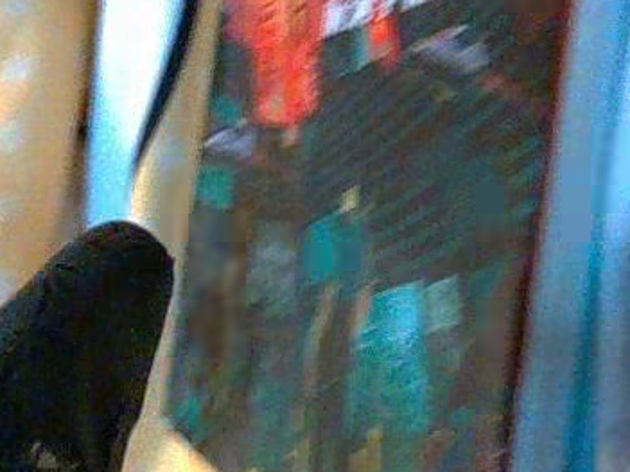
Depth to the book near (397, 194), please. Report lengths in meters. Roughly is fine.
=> 0.12 m
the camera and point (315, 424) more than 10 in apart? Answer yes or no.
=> no
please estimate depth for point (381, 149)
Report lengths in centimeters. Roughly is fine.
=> 13 cm
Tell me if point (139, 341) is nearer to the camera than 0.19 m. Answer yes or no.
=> yes
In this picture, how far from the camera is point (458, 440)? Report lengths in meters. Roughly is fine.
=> 0.11 m
